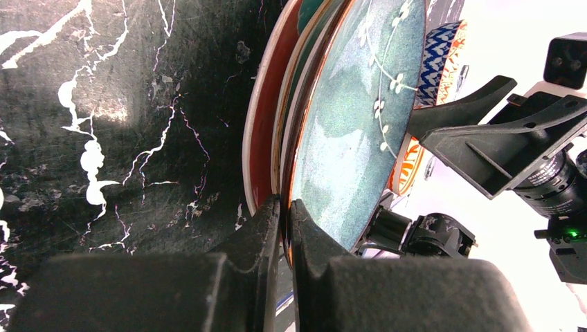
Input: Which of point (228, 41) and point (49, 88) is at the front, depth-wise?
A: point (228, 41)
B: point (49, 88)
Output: B
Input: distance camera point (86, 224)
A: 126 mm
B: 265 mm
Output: A
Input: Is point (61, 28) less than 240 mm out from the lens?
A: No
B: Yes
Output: B
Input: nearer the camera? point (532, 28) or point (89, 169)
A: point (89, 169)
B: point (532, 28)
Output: A
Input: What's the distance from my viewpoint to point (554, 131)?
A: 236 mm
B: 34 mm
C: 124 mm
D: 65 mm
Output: A
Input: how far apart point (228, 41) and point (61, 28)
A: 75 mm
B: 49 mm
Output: A
